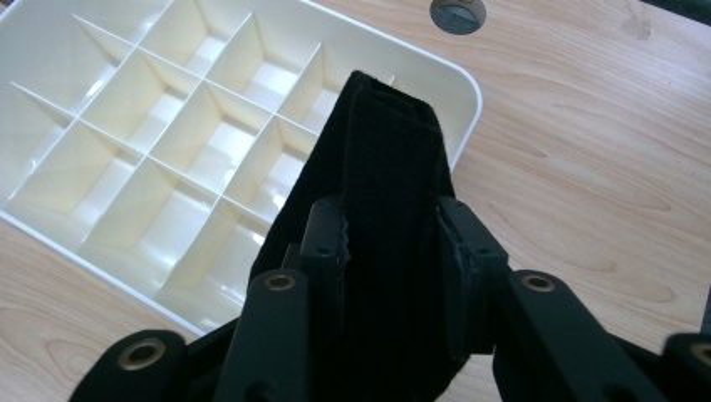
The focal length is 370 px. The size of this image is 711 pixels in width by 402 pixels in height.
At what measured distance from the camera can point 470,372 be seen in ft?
0.78

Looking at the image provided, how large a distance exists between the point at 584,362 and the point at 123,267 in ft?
0.88

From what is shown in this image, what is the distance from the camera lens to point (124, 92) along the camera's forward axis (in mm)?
258

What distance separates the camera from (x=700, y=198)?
0.27 m

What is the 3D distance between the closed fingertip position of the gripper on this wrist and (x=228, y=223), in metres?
0.17

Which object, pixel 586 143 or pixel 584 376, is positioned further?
pixel 586 143

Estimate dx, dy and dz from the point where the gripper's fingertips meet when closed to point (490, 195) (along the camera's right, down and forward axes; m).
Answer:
(0.091, -0.011, 0.156)

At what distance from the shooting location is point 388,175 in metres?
0.09

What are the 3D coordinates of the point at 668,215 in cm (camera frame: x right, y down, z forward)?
(22.7, 1.1, 26.2)

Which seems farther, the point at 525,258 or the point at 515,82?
the point at 515,82

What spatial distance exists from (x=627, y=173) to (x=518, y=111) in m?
0.09

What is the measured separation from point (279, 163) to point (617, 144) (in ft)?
0.85

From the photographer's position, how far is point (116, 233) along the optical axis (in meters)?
0.24

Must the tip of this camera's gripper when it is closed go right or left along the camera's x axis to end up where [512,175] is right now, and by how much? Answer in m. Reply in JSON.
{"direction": "right", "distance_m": 0.109}

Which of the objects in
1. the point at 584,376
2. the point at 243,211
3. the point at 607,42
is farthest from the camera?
the point at 607,42

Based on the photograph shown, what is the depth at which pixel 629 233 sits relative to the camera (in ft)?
0.85

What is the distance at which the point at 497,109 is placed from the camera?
0.29m

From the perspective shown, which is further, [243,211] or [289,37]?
[289,37]

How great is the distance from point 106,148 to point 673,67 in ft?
1.46

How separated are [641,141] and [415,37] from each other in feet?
0.64

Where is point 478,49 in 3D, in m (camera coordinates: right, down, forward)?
(0.103, -0.126, 0.302)

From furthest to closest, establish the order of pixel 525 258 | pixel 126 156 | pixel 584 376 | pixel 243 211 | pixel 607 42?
pixel 607 42, pixel 126 156, pixel 525 258, pixel 243 211, pixel 584 376

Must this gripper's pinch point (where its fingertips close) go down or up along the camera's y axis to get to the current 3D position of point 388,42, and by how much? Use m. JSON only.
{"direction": "up", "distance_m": 0.102}

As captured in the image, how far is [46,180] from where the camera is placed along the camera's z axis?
236mm

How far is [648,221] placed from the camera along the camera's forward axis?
26.1 cm

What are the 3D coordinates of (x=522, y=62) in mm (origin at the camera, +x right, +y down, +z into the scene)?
(137, -113, 297)

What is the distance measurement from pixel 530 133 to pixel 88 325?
34.9cm
